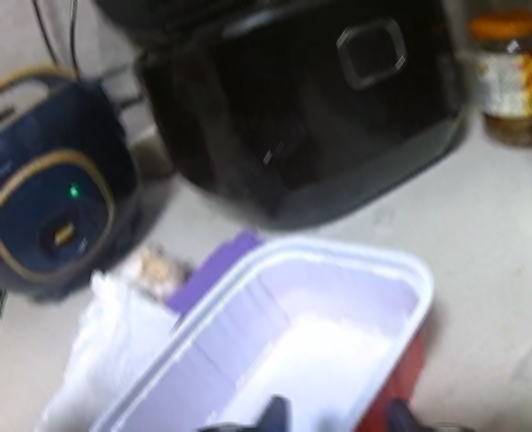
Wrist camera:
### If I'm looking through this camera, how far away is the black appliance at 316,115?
0.309 m

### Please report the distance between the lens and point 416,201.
0.348 m

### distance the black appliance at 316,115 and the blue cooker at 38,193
0.253 m

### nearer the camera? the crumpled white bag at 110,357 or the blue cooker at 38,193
the crumpled white bag

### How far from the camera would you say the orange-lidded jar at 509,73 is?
0.328 m

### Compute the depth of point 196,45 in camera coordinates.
0.294 m

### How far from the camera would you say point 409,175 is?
0.383 m

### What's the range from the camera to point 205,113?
0.329 m

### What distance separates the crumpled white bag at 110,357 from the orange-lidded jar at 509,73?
0.382 m

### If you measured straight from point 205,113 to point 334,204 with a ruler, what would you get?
0.123 m

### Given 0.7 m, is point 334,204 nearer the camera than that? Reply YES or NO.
YES

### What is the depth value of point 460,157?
0.383 m

